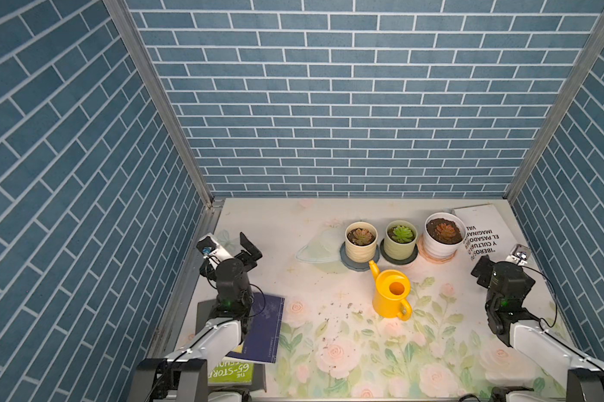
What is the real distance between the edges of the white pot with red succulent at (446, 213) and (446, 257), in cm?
15.0
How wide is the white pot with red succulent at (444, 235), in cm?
15.9
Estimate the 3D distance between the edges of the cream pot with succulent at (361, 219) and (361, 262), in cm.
13.9
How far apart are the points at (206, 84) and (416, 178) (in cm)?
76.3
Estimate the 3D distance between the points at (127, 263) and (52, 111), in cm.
37.4
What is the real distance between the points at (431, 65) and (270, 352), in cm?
88.6
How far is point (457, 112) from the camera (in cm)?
99.1
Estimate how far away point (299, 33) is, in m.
0.82
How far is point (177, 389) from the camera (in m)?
0.46
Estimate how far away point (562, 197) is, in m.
0.99
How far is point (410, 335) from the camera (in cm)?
89.5
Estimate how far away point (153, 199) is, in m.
0.93
